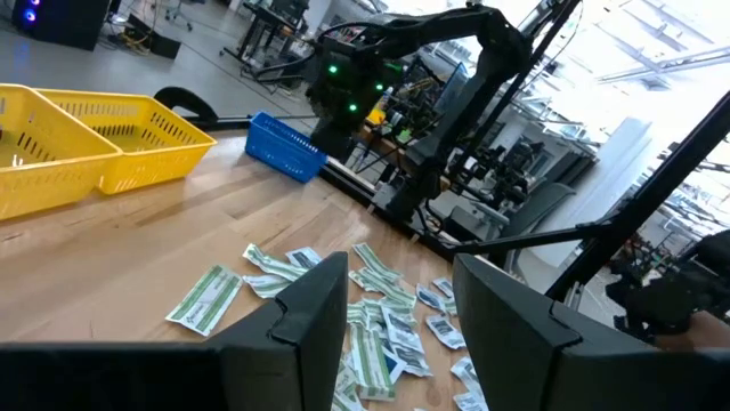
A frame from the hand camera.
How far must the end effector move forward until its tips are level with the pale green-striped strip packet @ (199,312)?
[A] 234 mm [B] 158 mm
B
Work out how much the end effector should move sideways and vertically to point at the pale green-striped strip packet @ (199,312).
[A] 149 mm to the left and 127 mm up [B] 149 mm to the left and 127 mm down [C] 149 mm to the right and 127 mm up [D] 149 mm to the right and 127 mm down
B
